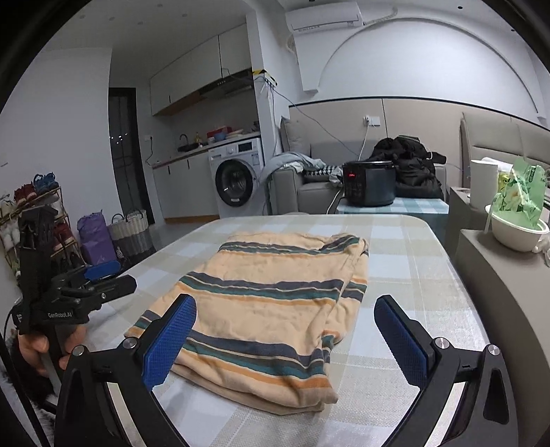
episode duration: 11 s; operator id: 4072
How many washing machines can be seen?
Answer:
There is one washing machine.
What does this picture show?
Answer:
A striped, peach-coloured piece of fabric or clothing lies on a checked table in a home, with black and blue gripper jaws in the foreground and a kitchen area behind.
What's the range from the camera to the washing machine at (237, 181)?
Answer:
88.7 inches.
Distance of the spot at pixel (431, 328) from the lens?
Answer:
6.4 inches.
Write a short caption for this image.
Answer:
A robot-style gripper faces a striped cloth item spread on a table in a living space.
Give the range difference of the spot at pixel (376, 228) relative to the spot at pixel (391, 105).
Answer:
-61.7 inches.
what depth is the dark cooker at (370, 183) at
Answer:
37.7 inches.
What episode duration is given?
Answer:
11 s
